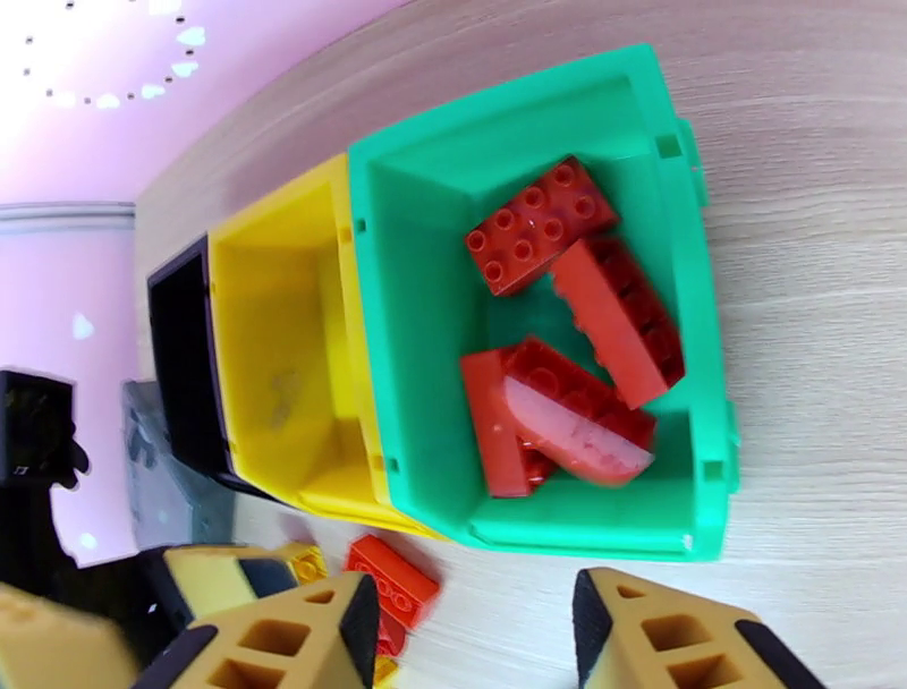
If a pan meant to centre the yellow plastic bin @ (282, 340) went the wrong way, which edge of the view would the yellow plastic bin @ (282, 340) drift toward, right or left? left
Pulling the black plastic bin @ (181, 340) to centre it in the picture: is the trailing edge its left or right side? left
